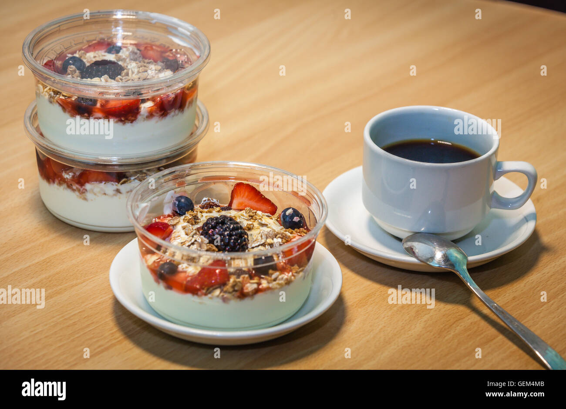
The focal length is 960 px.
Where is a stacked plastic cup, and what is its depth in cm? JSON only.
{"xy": [111, 108], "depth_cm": 62.3}
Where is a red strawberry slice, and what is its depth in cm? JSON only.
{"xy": [250, 199], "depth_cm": 61.4}
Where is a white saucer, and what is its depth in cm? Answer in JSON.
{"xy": [305, 315], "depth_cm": 56.4}
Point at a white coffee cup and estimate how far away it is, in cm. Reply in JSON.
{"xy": [435, 184], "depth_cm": 60.2}
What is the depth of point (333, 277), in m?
0.59
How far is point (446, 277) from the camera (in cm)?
62.0
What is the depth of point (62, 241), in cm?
64.9
